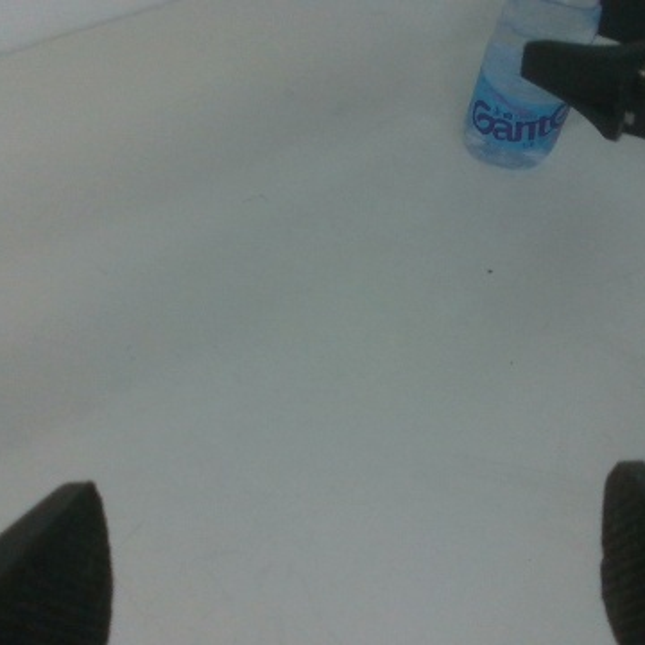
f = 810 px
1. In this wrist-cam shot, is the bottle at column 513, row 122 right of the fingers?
Yes
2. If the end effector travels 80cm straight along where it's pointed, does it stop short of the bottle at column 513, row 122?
No
